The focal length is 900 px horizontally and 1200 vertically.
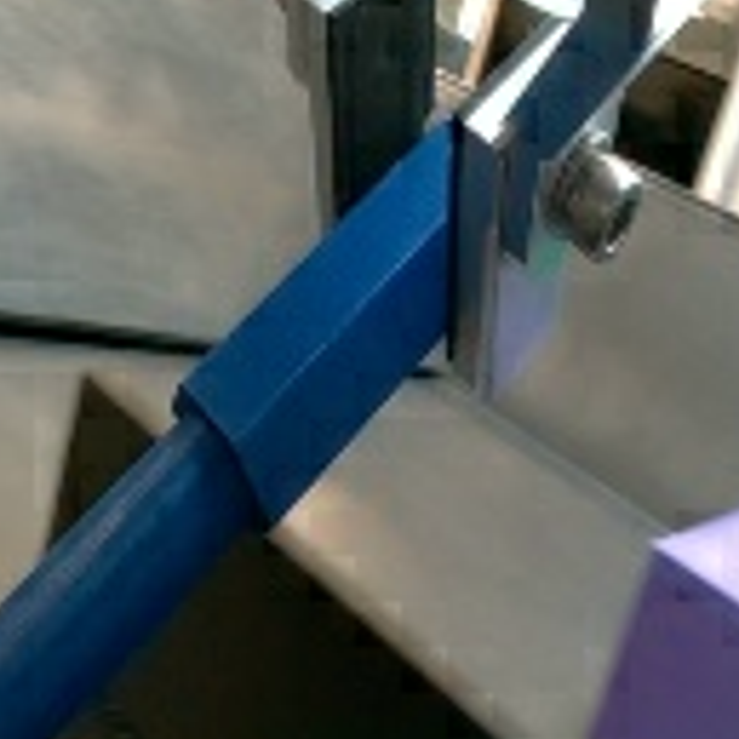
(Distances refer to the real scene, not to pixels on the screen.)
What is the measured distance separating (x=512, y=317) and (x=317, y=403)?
3.1 cm

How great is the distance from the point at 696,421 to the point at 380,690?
43.4cm

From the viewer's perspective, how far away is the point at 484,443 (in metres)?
0.519

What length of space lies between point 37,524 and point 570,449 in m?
0.389

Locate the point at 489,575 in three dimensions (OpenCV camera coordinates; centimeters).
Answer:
(4.7, 6.1, 34.6)

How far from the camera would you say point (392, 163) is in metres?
0.151

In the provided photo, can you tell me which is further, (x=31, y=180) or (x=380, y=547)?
(x=31, y=180)

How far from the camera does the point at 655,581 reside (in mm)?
240

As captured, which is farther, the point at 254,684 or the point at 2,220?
the point at 2,220

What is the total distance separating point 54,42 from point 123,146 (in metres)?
0.043

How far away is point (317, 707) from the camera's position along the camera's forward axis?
147 millimetres

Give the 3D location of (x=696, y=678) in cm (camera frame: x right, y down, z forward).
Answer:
(8.7, 6.2, 23.3)

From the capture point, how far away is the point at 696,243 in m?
0.546

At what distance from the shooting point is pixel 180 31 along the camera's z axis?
1.583 feet

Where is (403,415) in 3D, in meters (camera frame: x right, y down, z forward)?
(0.019, 0.020, 0.500)

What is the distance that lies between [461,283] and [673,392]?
0.440 meters

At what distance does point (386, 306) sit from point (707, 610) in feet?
0.475

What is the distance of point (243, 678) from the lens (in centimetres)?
15.6

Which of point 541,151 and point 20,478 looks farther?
point 20,478

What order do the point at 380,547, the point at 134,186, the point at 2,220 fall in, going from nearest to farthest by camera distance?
the point at 380,547
the point at 2,220
the point at 134,186

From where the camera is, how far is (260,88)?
52.9cm

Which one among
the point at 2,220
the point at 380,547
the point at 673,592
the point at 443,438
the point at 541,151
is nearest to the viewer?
the point at 541,151

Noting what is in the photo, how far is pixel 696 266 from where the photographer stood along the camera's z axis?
1.783 ft
